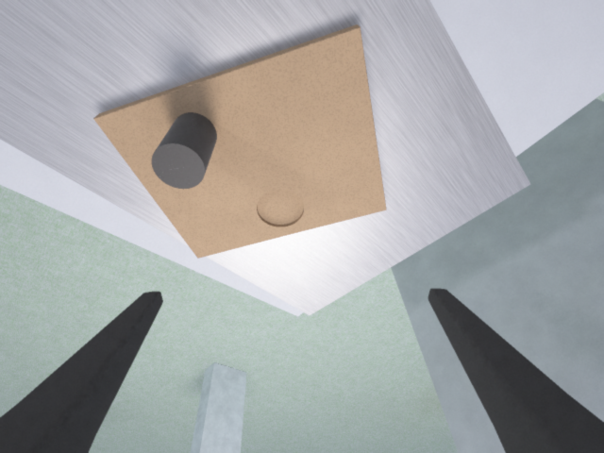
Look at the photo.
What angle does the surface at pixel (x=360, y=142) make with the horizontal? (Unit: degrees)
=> 0
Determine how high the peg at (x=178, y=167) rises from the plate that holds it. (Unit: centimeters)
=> 5.2
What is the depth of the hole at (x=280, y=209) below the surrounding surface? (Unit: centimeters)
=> 0.4
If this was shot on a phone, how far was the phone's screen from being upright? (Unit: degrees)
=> 50
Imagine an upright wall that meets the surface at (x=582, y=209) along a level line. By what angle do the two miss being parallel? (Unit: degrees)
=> 0
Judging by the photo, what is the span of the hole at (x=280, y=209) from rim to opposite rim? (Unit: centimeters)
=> 4.4
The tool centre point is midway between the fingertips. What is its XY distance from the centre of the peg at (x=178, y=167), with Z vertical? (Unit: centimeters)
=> 7.2
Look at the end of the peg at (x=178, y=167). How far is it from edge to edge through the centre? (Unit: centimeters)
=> 3.3
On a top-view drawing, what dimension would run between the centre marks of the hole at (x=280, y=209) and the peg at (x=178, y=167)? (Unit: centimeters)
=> 9.8
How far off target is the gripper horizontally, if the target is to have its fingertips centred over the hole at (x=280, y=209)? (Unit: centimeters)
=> 7.9
